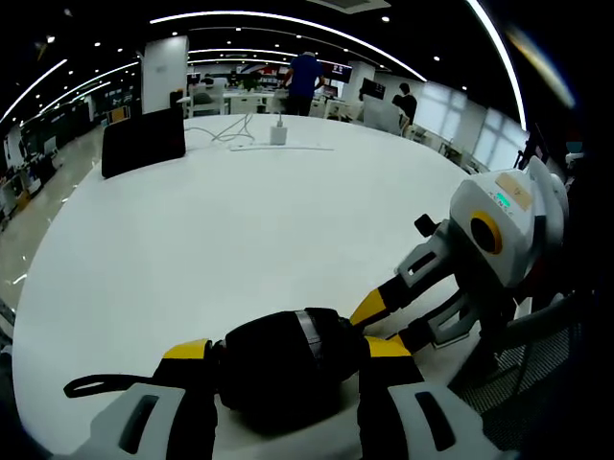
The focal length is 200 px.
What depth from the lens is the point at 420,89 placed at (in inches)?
144.32

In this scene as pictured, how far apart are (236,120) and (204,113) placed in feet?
7.613

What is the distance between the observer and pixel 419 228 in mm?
209

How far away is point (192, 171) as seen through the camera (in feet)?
1.154

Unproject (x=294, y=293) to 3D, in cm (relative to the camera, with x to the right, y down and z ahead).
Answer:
(-0.1, 5.0, 19.5)

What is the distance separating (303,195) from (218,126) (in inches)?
22.45

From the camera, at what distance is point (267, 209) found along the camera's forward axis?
0.943 feet

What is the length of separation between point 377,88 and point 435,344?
4.663 m

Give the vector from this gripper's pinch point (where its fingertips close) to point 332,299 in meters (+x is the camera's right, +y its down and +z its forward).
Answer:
(0.033, -0.001, 0.080)

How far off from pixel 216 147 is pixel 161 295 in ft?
1.404

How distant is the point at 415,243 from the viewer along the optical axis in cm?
28.5

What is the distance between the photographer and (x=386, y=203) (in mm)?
362

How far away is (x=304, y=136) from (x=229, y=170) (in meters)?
0.379

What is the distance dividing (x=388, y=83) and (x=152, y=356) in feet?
23.243

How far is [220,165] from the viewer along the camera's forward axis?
382 mm

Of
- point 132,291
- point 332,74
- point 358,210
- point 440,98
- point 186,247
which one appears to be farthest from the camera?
point 440,98

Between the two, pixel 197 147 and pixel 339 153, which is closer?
pixel 197 147

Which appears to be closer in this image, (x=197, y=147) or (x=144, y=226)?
(x=144, y=226)

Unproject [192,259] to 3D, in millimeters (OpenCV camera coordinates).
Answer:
(-113, 19, 204)

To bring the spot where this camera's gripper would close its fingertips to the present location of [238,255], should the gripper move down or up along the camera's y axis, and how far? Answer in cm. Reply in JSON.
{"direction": "up", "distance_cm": 4.4}

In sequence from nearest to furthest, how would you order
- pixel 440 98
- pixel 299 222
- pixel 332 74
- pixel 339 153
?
pixel 299 222 < pixel 339 153 < pixel 332 74 < pixel 440 98

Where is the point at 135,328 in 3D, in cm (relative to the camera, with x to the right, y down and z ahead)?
(-14.7, 8.0, 13.3)

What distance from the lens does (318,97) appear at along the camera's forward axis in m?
3.047

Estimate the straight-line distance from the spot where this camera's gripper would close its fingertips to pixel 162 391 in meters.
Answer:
0.085

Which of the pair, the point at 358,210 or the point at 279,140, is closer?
the point at 358,210

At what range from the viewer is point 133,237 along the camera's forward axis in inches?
8.21

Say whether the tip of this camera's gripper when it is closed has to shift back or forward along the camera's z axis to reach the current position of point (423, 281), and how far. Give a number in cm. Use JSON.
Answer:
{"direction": "forward", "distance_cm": 2.5}
